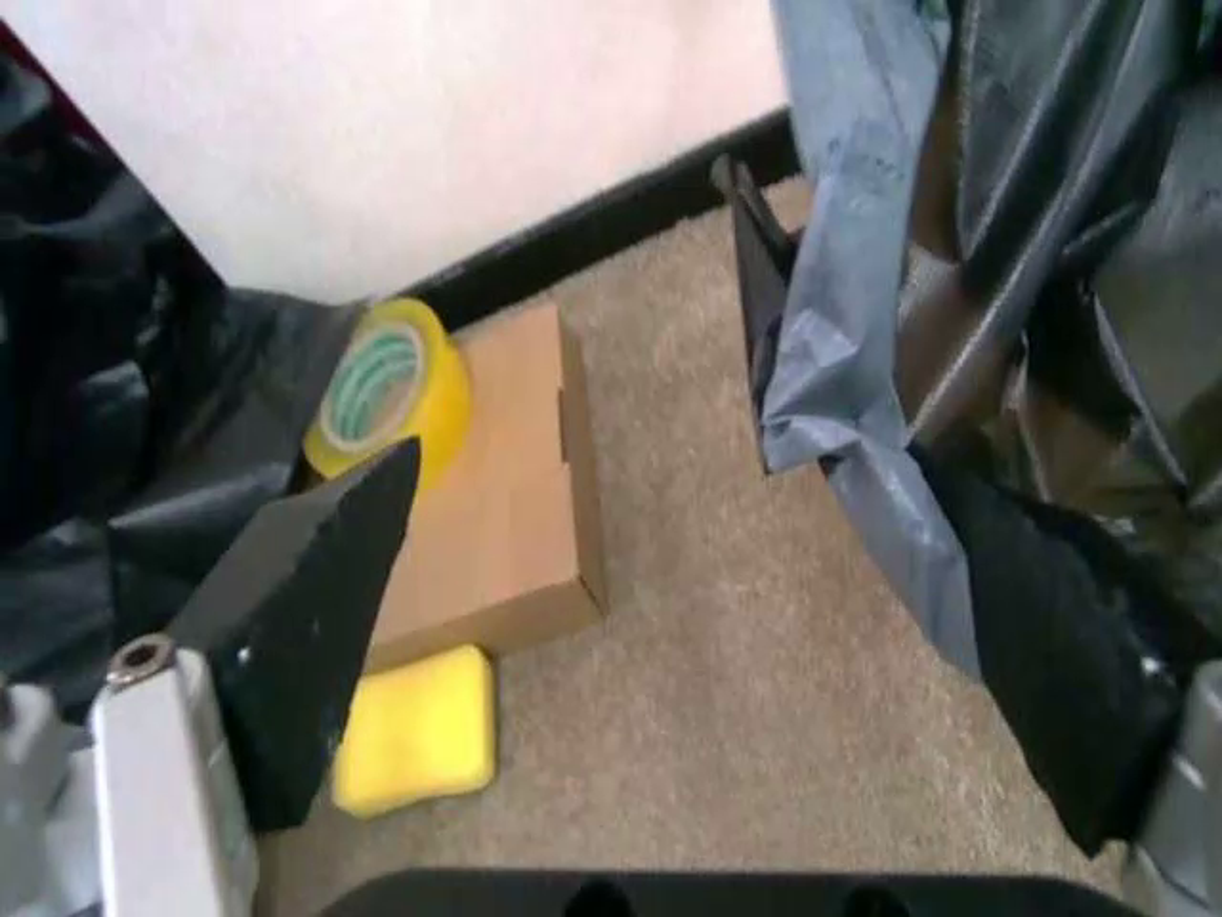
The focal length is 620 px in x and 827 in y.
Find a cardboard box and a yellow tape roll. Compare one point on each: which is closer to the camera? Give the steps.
Cardboard box: pixel (499, 568), depth: about 39.1 cm
Yellow tape roll: pixel (401, 383), depth: about 43.8 cm
Compare the depths: 39.1 < 43.8
Answer: cardboard box
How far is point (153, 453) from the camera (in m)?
0.453
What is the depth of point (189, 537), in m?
0.422
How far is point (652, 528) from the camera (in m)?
0.429
